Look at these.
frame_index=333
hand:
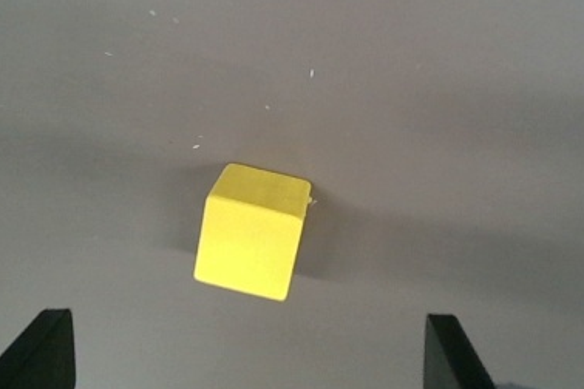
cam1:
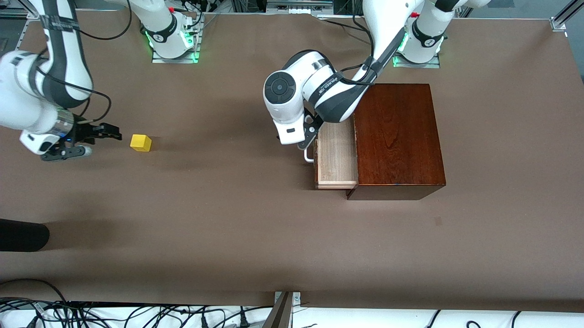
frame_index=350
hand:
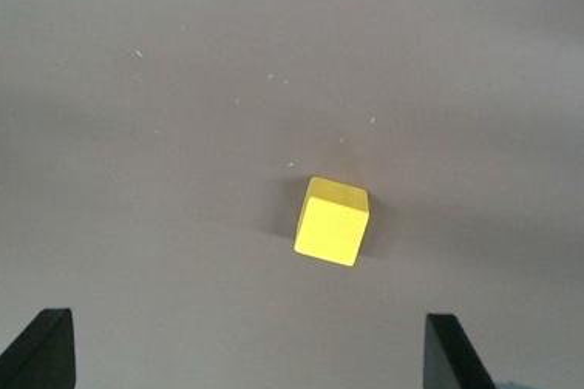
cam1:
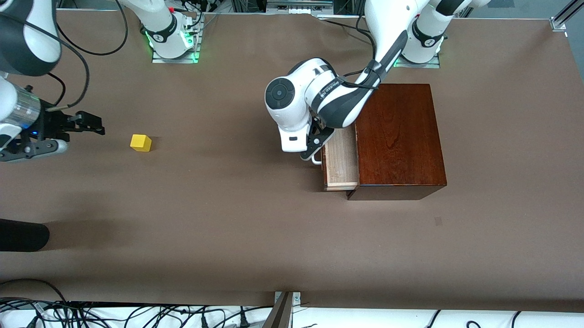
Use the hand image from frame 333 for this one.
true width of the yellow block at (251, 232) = 4.9 cm.
